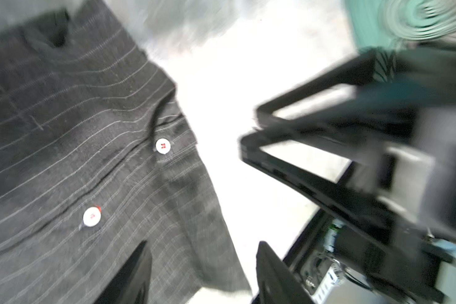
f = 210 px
(1) Depth reading at the shirt at (38, 138)? Round it.
Solution: Its depth is about 15 centimetres.
(2) If the end effector should aim straight at the shirt at (38, 138), what in-plane move is needed? Round it.
Solution: You'd go 12 centimetres left and 1 centimetre up.
